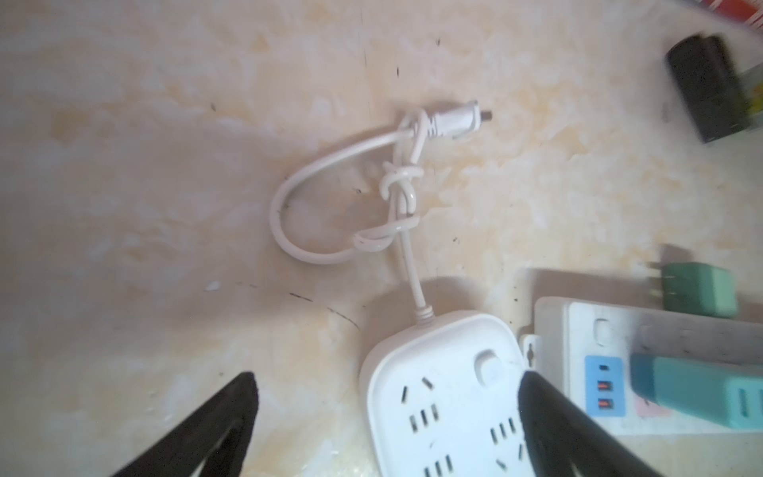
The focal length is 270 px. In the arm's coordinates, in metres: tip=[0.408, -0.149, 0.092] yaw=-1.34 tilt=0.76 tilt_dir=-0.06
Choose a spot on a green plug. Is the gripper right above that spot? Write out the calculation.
Green plug: at (698, 285)
Where the gripper would land: (352, 356)
Offset right in the image ~ 0.283 m
Offset up in the image ~ 0.041 m
Image right, in the arm's axes = (cos(yaw), sin(yaw)) = (cos(-1.34), sin(-1.34)) = (0.229, -0.973)
Image up, in the arm's axes = (-sin(yaw), cos(yaw)) = (0.973, 0.229)
Move = offset right * image right + offset up * image up = 0.283 * (0.229, -0.973) + 0.041 * (0.973, 0.229) = (0.105, -0.266) m
Target = tip + move = (0.408, -0.149) + (0.105, -0.266) = (0.513, -0.415) m
Distance to move = sqrt(0.105**2 + (-0.266)**2) = 0.286 m
Lined up (within 0.02 m)? 0.286 >= 0.02, so no
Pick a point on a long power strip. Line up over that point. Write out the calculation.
Long power strip: at (586, 338)
Where the gripper would land: (352, 356)
Offset right in the image ~ 0.150 m
Offset up in the image ~ 0.007 m
Image right, in the arm's axes = (cos(yaw), sin(yaw)) = (cos(-1.34), sin(-1.34)) = (0.229, -0.973)
Image up, in the arm's axes = (-sin(yaw), cos(yaw)) = (0.973, 0.229)
Move = offset right * image right + offset up * image up = 0.150 * (0.229, -0.973) + 0.007 * (0.973, 0.229) = (0.041, -0.144) m
Target = tip + move = (0.408, -0.149) + (0.041, -0.144) = (0.449, -0.293) m
Distance to move = sqrt(0.041**2 + (-0.144)**2) = 0.150 m
Lined up before moving (within 0.02 m)? 0.150 >= 0.02, so no
